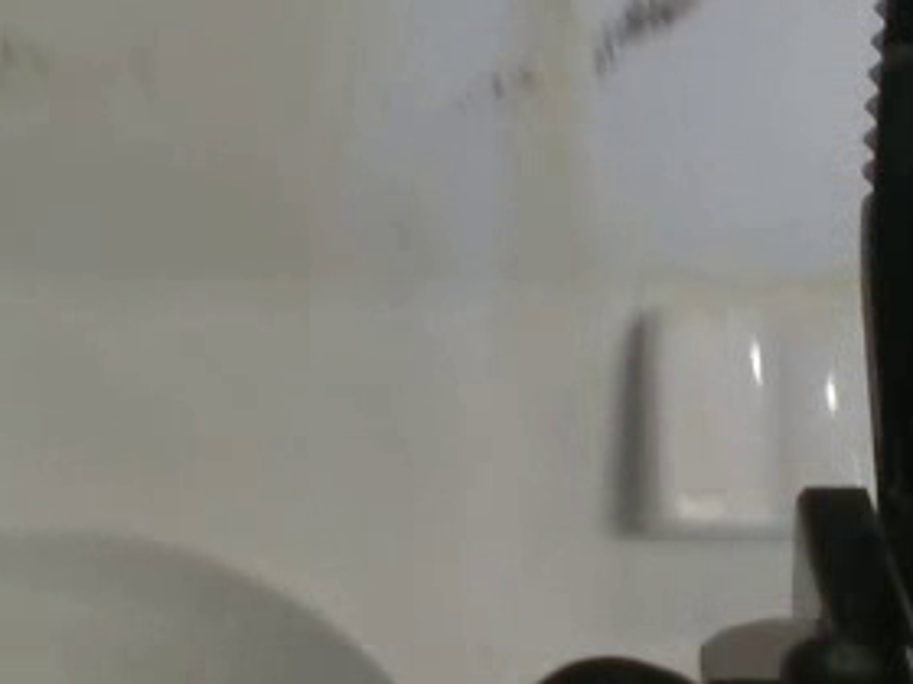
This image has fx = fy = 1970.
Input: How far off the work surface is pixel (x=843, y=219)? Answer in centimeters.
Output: 0.0cm
